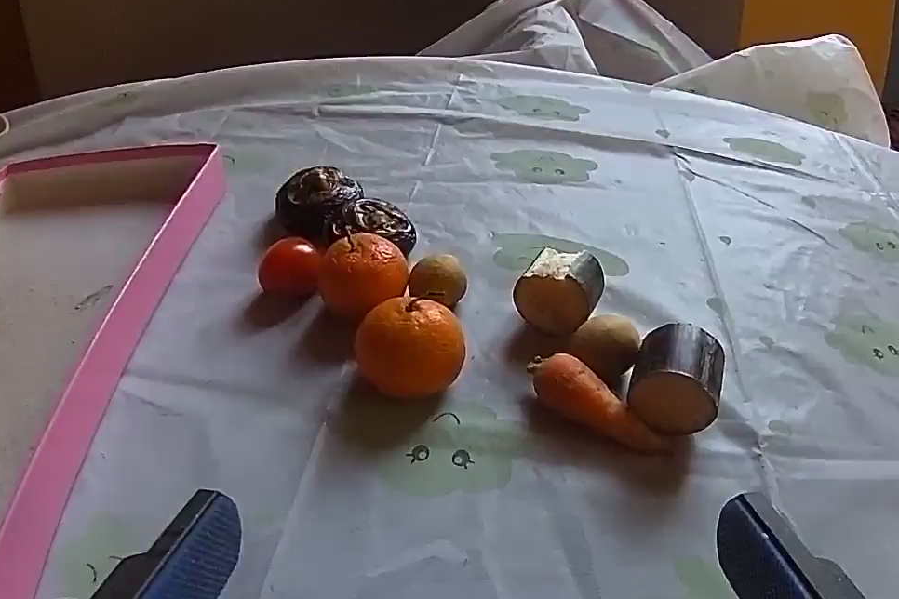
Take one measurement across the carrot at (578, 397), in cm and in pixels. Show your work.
True size ≈ 4.9 cm
Endpoints: (538, 359), (633, 449)
Size in pixels = √((633 - 538)² + (449 - 359)²) = 131 px
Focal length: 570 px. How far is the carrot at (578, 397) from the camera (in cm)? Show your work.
Depth = focal length · true size / size in pixels = 570 · 4.9 / 131 = 21.3 cm
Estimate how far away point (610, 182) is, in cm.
34.5
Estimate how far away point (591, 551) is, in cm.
17.2
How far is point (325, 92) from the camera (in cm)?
42.5
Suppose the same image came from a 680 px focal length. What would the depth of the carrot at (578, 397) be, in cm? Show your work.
Depth = focal length · true size / size in pixels = 680 · 4.9 / 131 = 25.4 cm
